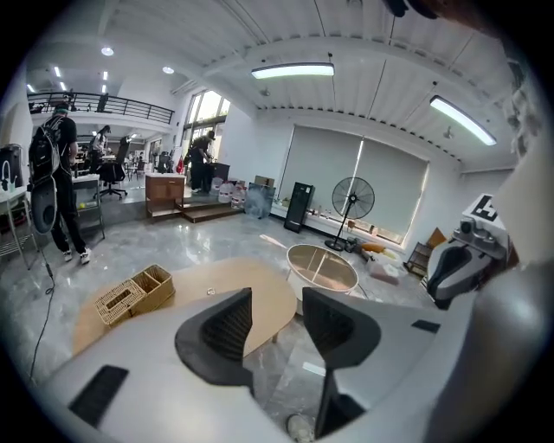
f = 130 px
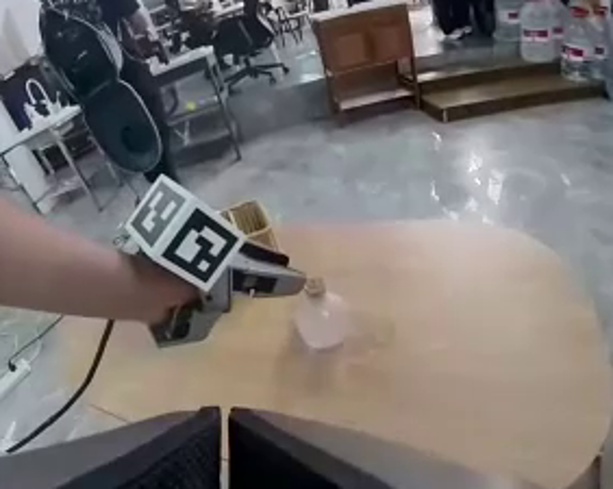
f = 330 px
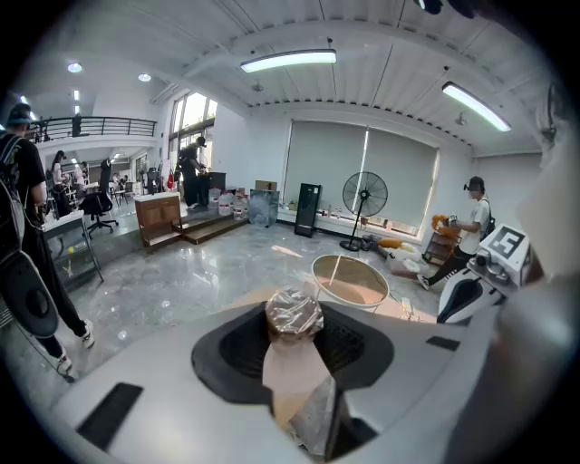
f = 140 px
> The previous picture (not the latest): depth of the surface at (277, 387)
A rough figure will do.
It's 0.5 metres away.
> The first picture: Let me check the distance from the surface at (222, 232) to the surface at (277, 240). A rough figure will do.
approx 1.0 metres
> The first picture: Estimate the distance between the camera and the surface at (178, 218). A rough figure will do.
Somewhere near 2.1 metres.
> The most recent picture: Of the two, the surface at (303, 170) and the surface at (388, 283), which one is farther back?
The surface at (303, 170) lies farther out.
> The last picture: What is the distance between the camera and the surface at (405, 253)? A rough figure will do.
Roughly 2.0 metres.
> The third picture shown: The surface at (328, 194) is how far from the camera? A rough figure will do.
It's about 3.1 metres away.
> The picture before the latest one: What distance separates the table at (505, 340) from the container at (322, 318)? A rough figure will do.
0.3 metres or so.
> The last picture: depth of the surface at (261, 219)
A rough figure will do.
The depth is 3.1 metres.
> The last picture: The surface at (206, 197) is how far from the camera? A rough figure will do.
It's about 3.1 metres away.
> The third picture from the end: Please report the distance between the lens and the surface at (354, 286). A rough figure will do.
0.8 metres or so.
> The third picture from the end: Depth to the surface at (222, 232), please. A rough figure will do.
2.1 metres, roughly.
